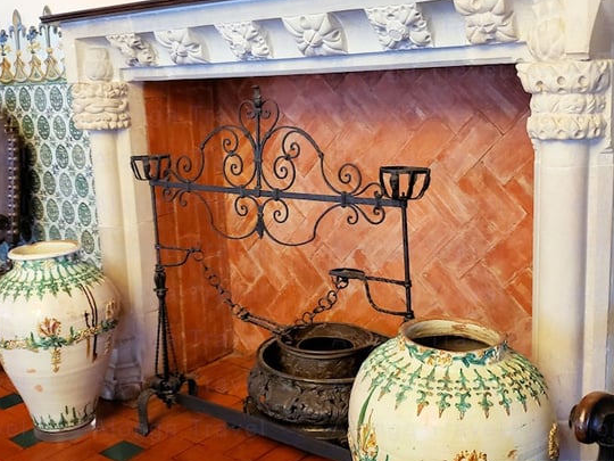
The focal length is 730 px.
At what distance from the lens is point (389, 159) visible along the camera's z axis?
8.15 feet

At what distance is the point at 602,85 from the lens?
1.58m

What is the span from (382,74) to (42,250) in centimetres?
132

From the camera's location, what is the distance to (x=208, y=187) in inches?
89.4

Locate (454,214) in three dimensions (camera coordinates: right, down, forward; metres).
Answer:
(0.48, -0.05, 2.37)

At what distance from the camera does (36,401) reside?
2.44 meters

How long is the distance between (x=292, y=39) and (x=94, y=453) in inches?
58.4

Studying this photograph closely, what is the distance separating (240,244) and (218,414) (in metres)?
0.82

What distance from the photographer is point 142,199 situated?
268 cm

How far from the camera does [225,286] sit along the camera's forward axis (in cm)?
308

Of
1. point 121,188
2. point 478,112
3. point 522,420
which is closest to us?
point 522,420

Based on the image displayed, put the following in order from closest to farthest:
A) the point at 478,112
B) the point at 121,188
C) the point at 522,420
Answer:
the point at 522,420 → the point at 478,112 → the point at 121,188

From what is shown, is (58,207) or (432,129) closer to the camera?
(432,129)

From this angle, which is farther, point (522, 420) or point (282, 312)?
point (282, 312)

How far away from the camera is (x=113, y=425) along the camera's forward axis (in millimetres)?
2595

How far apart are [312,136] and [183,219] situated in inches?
23.8

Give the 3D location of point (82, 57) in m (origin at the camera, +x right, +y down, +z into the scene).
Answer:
(-0.81, -0.62, 2.60)

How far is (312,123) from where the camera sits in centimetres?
266

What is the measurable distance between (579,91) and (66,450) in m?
1.94

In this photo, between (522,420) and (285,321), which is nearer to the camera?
(522,420)

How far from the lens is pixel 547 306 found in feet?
5.63

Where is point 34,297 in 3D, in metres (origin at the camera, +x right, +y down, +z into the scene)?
(-0.89, 0.22, 2.36)

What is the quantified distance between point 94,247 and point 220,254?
509 mm
